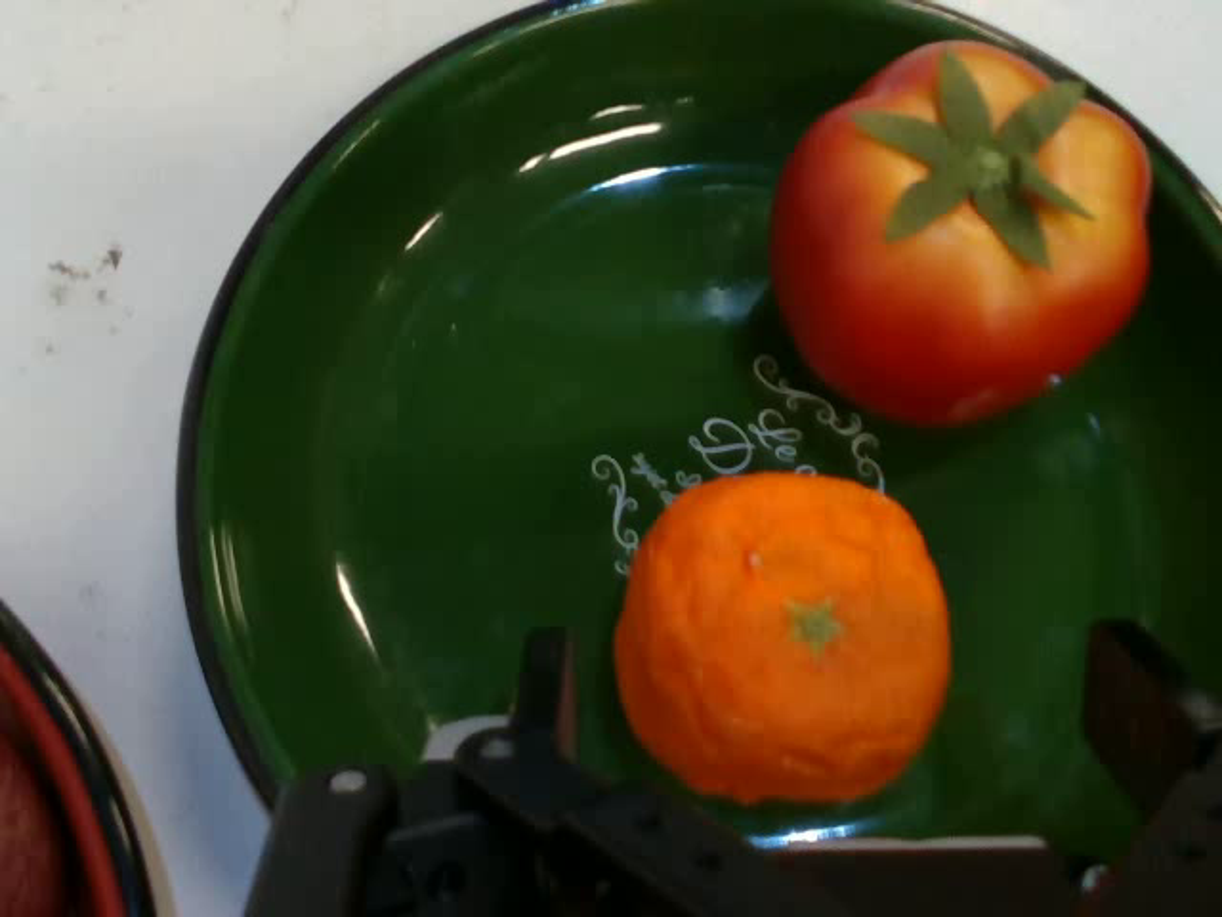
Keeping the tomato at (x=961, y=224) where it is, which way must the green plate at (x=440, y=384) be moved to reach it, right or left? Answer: Right
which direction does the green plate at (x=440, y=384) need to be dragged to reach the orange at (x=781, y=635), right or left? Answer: Right
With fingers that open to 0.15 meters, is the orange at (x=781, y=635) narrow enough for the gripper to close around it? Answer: Yes
